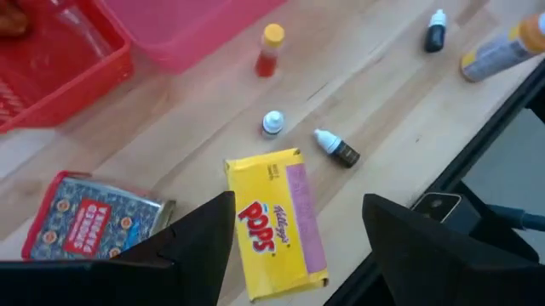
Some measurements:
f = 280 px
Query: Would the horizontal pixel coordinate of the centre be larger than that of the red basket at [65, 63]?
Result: Yes.
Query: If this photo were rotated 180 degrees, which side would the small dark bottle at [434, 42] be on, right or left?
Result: Left.
